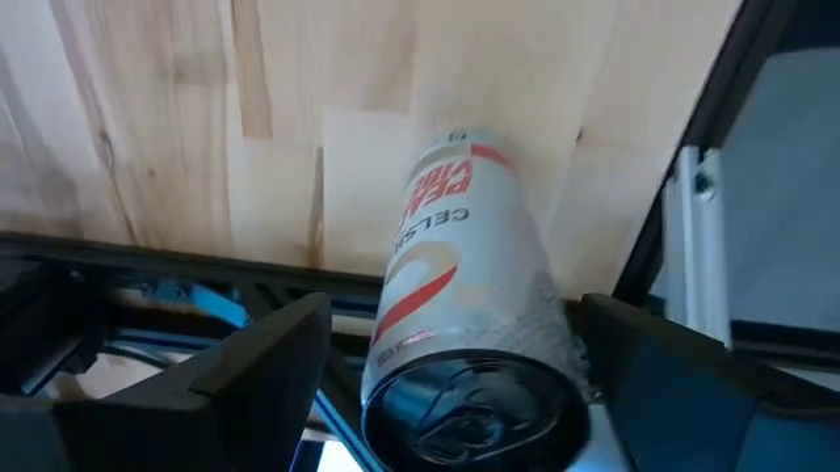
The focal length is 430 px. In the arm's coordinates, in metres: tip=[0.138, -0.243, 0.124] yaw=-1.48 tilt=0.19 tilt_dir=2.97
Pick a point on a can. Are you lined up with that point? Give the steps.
Can: pixel (474, 379)
Going straight down, the gripper lands at: (462, 313)
Gap right in the image: about 0.003 m
Gap up in the image: about -0.003 m
Image right, in the arm's axes = (cos(yaw), sin(yaw)) = (cos(-1.48), sin(-1.48)) = (0.091, -0.996)
Image up, in the arm's axes = (-sin(yaw), cos(yaw)) = (0.996, 0.091)
Move = gap right * image right + gap up * image up = 0.003 * (0.091, -0.996) + (-0.003) * (0.996, 0.091) = (-0.003, -0.003) m
Goal = tip + move = (0.138, -0.243) + (-0.003, -0.003) = (0.135, -0.246) m
Length of the move = sqrt((-0.003)^2 + (-0.003)^2) = 0.004 m
Lined up (within 0.02 m)? 0.004 < 0.02, so yes
